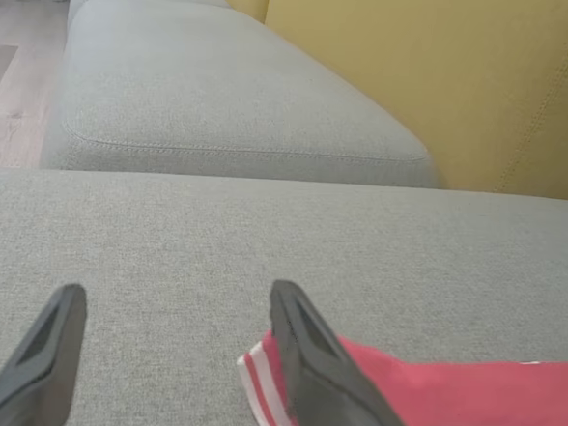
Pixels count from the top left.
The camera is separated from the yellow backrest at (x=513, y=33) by 0.72 m.
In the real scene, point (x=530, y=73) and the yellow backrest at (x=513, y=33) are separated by 0.06 m, point to point.
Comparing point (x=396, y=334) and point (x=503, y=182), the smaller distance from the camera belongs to point (x=396, y=334).
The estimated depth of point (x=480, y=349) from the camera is 0.30 m.
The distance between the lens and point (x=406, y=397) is 0.24 m.
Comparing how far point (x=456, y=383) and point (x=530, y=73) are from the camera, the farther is point (x=530, y=73).
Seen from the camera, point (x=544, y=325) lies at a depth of 0.33 m.
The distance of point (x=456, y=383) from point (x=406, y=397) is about 0.03 m.
